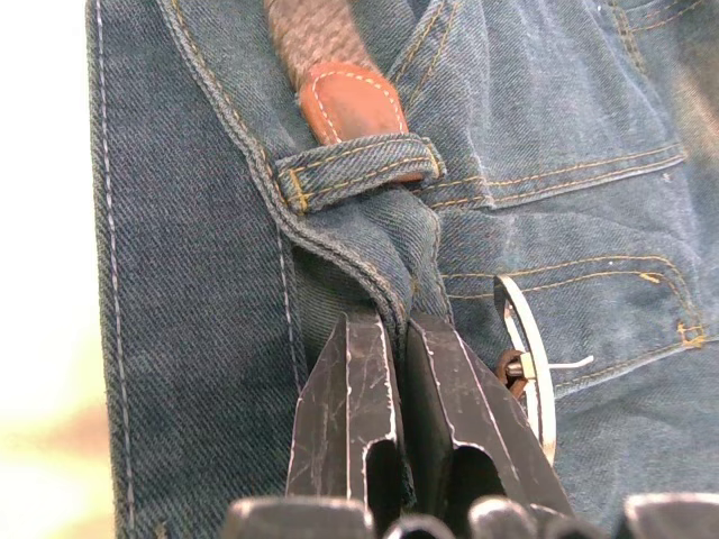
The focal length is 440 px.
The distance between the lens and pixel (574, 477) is 11.6 centimeters.
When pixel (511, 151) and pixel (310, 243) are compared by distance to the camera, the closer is pixel (310, 243).
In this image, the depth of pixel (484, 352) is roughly 11.0 centimeters.
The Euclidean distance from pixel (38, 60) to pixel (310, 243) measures 8.5 centimeters.
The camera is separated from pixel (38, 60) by 10.8 centimeters.
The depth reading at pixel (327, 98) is 10.6 centimeters.
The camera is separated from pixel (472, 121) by 12.3 centimeters.
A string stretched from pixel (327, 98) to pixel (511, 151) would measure 6.0 centimeters.
